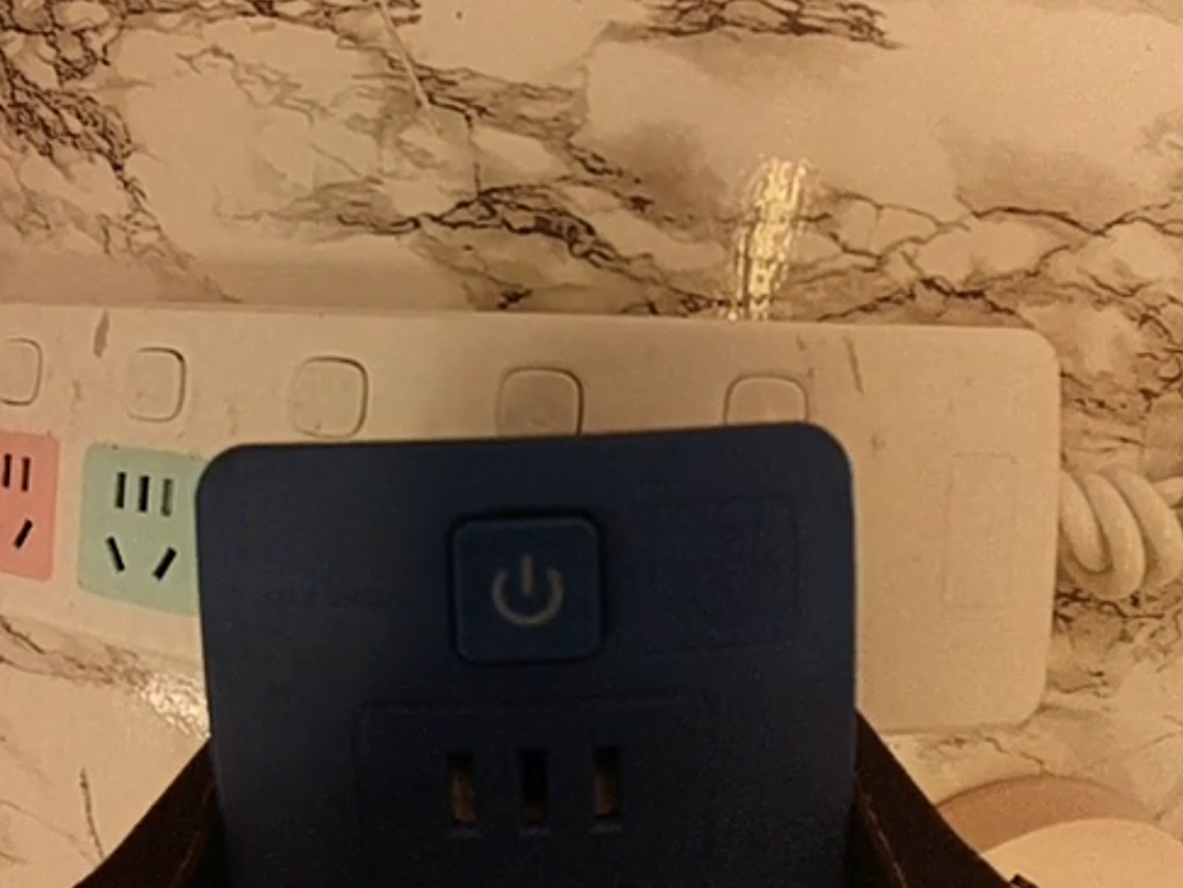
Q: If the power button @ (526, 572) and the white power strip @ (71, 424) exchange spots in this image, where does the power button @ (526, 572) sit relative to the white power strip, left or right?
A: Left
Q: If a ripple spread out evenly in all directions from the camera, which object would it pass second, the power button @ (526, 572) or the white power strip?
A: The white power strip
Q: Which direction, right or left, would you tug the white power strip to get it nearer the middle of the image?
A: Right
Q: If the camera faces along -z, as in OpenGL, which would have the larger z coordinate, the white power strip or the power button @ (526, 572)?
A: The power button
